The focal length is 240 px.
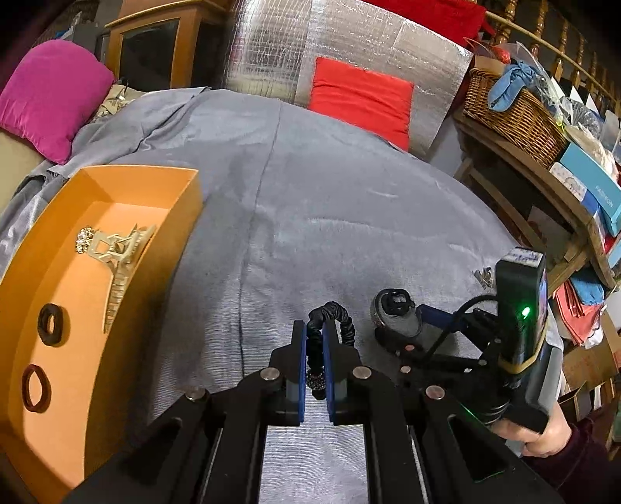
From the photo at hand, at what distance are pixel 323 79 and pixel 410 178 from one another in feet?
1.788

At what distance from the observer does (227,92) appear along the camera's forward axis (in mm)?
496

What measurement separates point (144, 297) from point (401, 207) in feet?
1.298

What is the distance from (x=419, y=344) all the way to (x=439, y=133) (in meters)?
1.140

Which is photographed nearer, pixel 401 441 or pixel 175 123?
pixel 401 441

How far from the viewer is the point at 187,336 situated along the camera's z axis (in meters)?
0.162

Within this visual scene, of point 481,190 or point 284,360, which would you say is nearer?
point 284,360

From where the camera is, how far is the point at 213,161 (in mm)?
356

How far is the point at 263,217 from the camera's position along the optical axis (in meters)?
0.292

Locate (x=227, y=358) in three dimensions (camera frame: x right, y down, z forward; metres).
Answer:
(-0.063, 0.070, 0.167)

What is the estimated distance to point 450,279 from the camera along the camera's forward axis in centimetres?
29.1

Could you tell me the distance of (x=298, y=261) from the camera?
0.258 m

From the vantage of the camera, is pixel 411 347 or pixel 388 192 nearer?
pixel 411 347

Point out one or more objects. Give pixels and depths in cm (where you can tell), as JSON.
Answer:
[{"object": "grey cloth", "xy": [311, 217], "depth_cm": 31.4}, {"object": "black braided hair tie", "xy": [337, 325]}]

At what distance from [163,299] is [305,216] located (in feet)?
0.679

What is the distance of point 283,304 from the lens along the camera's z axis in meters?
0.213

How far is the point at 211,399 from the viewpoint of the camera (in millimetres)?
68

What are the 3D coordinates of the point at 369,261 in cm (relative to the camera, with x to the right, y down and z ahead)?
(7.1, -0.6, 27.9)
